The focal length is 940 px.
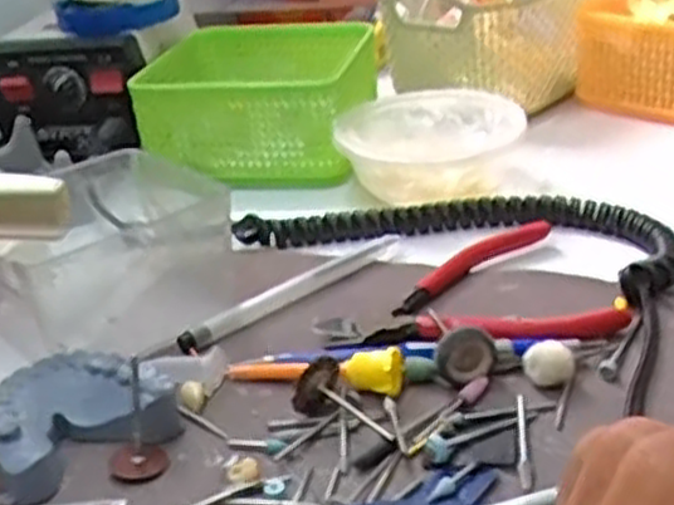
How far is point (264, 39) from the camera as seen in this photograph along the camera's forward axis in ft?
2.077

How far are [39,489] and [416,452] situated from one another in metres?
0.132

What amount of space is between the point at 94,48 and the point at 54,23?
0.181 ft

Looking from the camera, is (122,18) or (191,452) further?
(122,18)

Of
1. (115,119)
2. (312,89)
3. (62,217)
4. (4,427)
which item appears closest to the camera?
(4,427)

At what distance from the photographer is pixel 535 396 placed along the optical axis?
356 millimetres

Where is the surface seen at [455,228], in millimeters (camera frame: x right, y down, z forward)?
(62, -13, 487)

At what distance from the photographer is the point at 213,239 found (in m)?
0.451

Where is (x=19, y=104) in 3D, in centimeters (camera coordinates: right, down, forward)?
(-19.6, -9.1, 58.5)

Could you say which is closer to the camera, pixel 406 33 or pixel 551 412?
pixel 551 412

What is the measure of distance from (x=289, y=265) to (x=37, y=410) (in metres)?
0.149

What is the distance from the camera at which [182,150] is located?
0.560m

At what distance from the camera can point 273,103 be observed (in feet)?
1.730

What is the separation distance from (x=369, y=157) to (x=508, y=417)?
7.59 inches

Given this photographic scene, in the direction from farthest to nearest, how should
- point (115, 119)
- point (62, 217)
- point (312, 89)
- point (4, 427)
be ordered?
point (115, 119) > point (312, 89) > point (62, 217) > point (4, 427)

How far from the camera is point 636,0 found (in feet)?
2.059

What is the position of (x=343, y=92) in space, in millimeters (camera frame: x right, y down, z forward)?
(4, -93, 547)

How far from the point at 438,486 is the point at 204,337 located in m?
0.137

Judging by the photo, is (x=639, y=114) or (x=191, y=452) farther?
(x=639, y=114)

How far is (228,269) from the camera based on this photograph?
44.3 centimetres

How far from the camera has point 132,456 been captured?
0.340 meters

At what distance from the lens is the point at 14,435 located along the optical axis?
0.332 m

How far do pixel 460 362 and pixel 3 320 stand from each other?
22.5cm
